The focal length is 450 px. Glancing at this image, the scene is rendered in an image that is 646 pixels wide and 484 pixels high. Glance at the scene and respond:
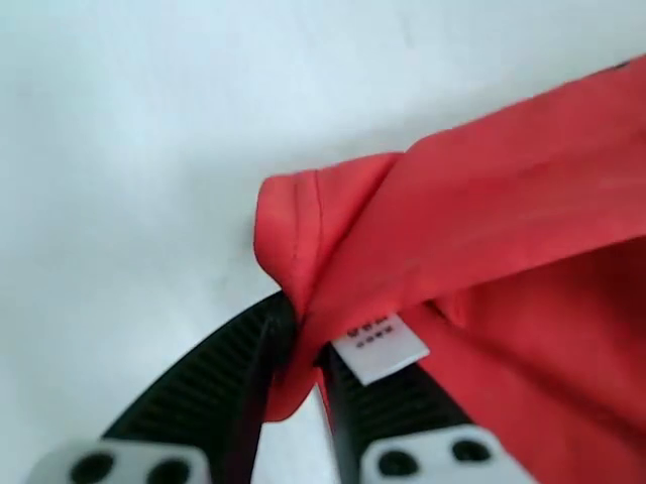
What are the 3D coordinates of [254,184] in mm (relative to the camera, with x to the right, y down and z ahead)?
(-30, -25, 199)

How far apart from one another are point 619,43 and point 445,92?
6.7cm

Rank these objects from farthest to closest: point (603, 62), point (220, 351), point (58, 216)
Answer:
point (58, 216), point (603, 62), point (220, 351)

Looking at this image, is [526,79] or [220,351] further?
[526,79]

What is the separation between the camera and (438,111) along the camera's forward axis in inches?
7.27

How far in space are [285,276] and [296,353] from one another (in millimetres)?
25

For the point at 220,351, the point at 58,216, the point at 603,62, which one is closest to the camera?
the point at 220,351

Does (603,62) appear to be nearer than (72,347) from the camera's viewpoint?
Yes

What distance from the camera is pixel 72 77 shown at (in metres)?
0.207

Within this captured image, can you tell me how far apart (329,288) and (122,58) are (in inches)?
5.87

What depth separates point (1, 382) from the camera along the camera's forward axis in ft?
0.752

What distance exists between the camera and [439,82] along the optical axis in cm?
18.3

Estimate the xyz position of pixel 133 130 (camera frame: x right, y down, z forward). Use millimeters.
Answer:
(-85, -50, 205)

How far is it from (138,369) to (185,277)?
5.1 cm

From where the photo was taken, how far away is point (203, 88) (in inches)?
7.80

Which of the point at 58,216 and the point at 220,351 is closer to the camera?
the point at 220,351

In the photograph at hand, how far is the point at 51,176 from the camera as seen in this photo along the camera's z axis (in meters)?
0.213

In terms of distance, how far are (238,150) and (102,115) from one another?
0.215 feet

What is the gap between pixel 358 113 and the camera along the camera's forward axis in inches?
7.45

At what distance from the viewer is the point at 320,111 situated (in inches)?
7.54

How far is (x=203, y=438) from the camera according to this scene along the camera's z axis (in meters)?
0.081

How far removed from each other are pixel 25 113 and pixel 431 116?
184 mm

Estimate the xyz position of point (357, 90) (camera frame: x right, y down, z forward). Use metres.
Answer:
(0.014, -0.063, 0.188)
